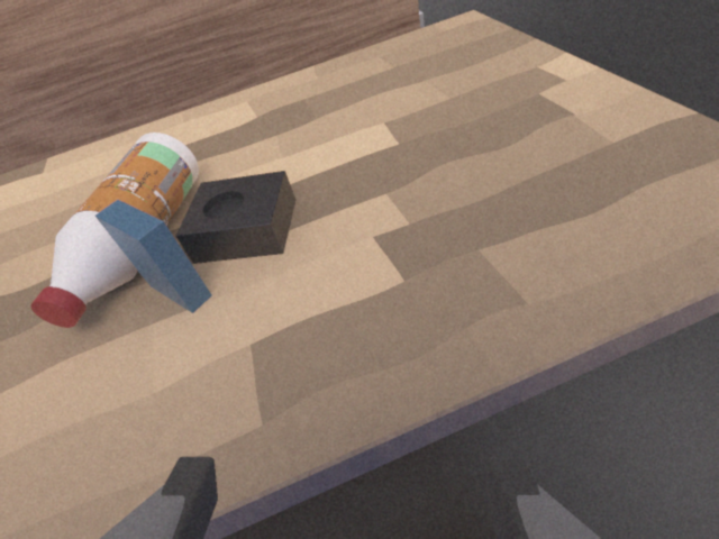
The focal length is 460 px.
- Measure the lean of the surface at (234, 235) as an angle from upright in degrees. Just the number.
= 0
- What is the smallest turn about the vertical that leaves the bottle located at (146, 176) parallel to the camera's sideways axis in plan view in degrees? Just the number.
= 82
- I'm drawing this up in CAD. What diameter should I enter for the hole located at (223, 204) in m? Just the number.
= 0.03
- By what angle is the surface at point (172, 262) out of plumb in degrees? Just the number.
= 0
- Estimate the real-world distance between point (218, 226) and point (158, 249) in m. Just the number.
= 0.06
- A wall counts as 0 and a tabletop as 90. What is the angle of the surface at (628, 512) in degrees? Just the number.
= 90
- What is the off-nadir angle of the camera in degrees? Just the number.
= 45
